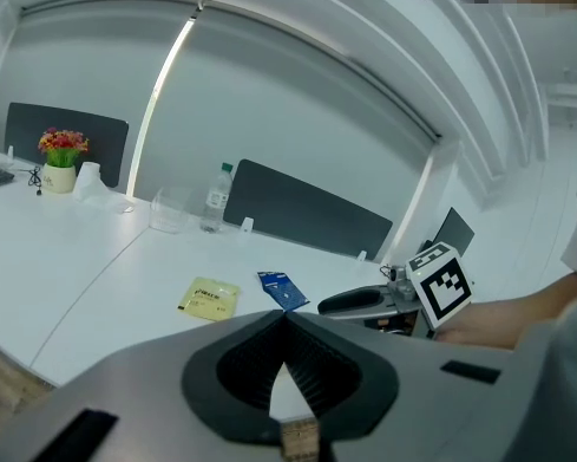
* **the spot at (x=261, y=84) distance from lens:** 70.6 centimetres
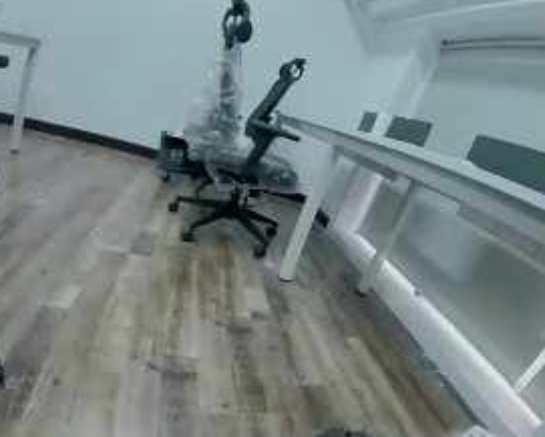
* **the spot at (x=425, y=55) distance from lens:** 209.8 centimetres
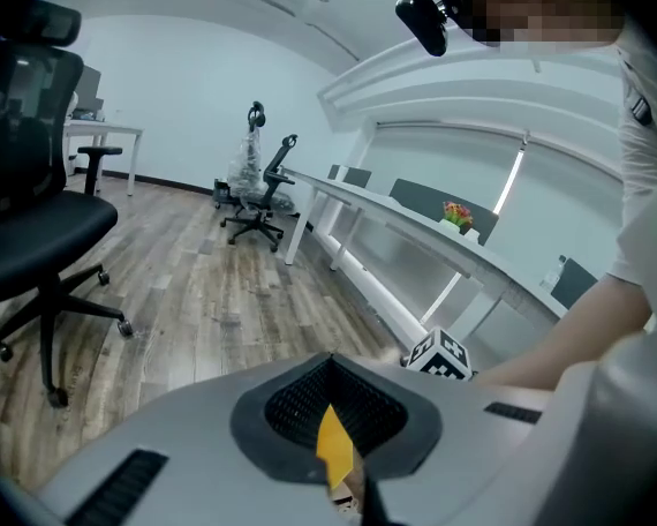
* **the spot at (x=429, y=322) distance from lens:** 122.2 centimetres
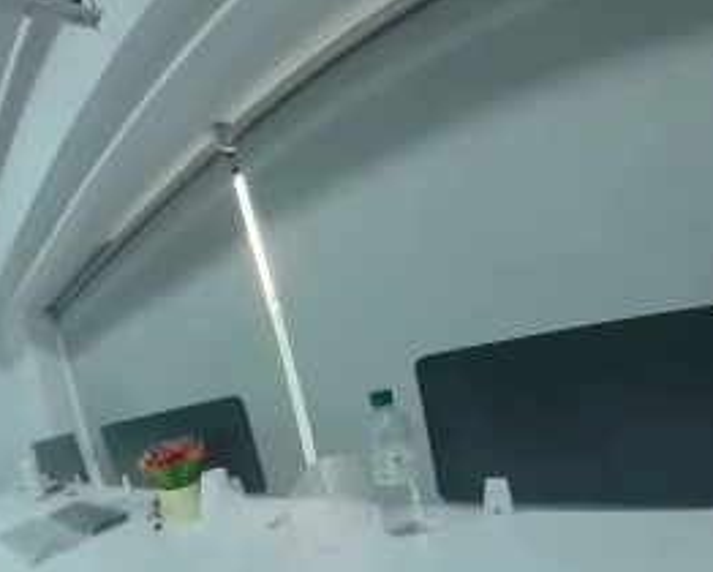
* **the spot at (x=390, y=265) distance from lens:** 99.7 centimetres
